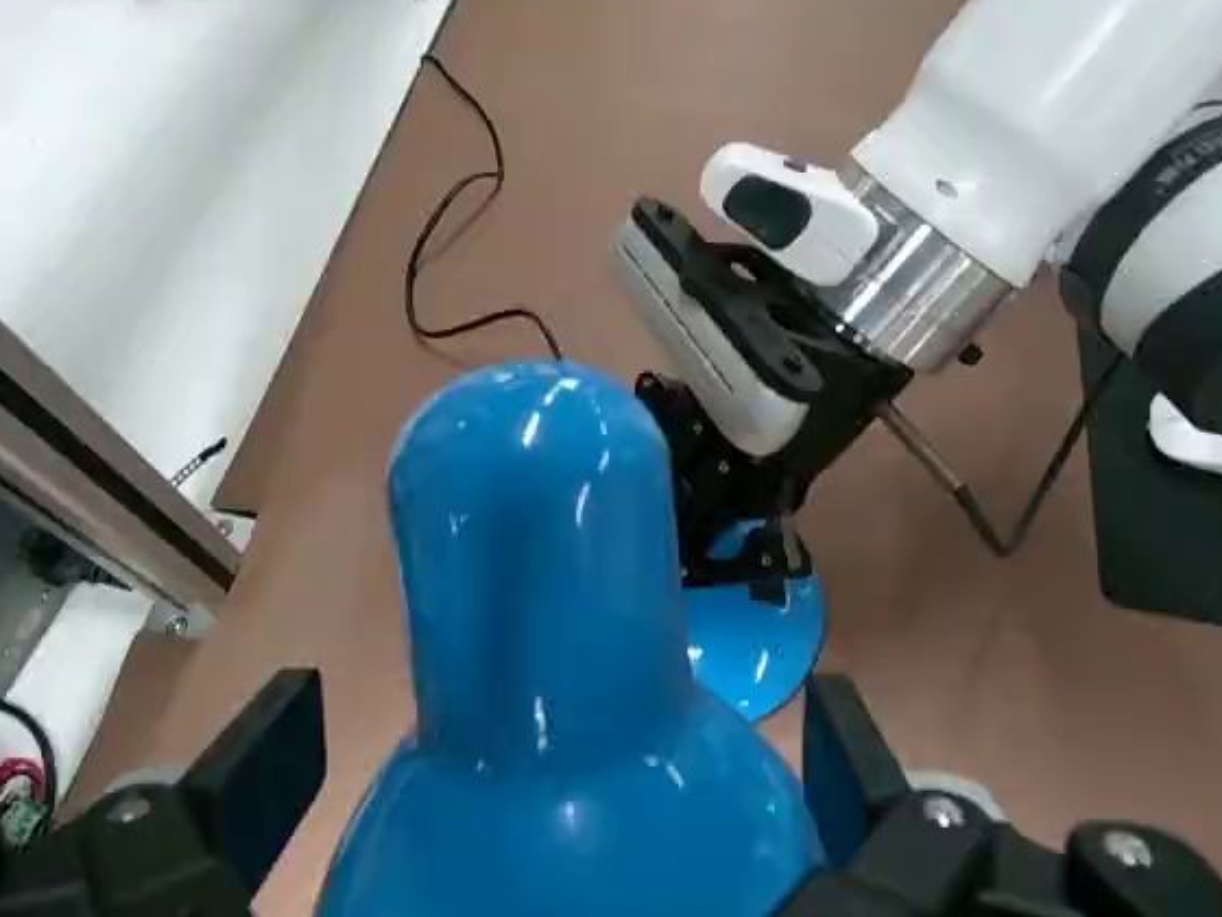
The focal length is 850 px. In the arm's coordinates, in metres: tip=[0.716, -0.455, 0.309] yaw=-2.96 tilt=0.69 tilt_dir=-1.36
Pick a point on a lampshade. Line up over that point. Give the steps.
Lampshade: pixel (553, 594)
Going straight down, the gripper lands at: (568, 686)
Error right in the image ≈ 0.000 m
Error up in the image ≈ 0.006 m
Image right, in the arm's axes = (cos(yaw), sin(yaw)) = (cos(-2.96), sin(-2.96)) = (-0.984, -0.181)
Image up, in the arm's axes = (-sin(yaw), cos(yaw)) = (0.181, -0.984)
Move = error right × image right + error up × image up = 0.000 × (-0.984, -0.181) + 0.006 × (0.181, -0.984) = (0.001, -0.006) m
Target = tip + move = (0.716, -0.455) + (0.001, -0.006) = (0.717, -0.461) m
Distance to move = √(0.001² + (-0.006)²) = 0.006 m
Lined up before moving (within 0.02 m)? 0.006 < 0.02, so yes
